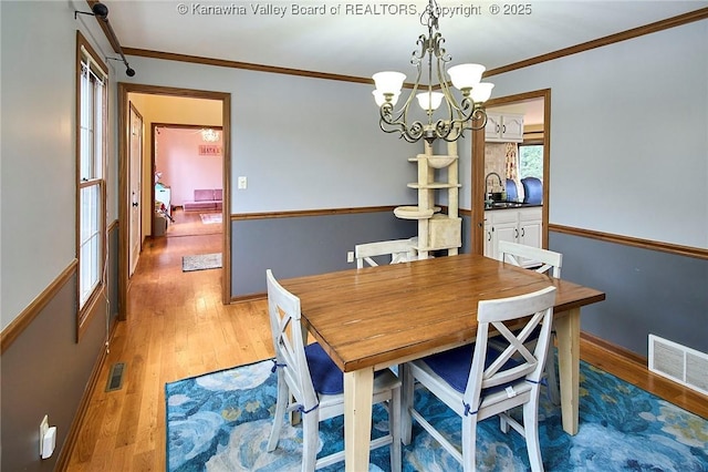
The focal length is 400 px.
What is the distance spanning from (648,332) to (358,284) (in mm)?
2196

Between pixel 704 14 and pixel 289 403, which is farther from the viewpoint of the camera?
pixel 704 14

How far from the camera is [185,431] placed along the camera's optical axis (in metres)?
2.05

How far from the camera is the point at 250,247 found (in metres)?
4.04

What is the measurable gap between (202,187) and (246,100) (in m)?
9.22

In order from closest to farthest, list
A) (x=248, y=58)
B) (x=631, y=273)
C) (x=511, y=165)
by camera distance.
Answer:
(x=631, y=273)
(x=248, y=58)
(x=511, y=165)

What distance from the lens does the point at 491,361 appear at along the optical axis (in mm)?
1820

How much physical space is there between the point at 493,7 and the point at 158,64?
2736 millimetres

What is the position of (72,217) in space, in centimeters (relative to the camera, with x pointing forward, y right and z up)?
(203, -141, 9)

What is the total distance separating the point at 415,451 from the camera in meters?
1.92

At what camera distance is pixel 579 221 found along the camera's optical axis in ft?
10.8

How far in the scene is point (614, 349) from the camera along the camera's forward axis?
3.03m

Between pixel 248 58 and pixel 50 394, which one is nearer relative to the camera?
pixel 50 394

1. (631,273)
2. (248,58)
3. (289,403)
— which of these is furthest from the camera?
(248,58)

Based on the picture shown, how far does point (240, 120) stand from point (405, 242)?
84.1 inches

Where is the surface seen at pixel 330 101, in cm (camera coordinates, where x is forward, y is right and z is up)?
(426, -25, 141)

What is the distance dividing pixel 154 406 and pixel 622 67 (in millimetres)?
3799

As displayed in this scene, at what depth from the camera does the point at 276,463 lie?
1.84m

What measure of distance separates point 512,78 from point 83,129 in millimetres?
3488

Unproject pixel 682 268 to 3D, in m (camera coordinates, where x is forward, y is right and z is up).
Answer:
(2.63, 2.13, -0.21)

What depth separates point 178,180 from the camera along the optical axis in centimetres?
1202

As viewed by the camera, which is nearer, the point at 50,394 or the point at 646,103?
the point at 50,394

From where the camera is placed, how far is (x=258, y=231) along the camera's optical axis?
13.3 feet
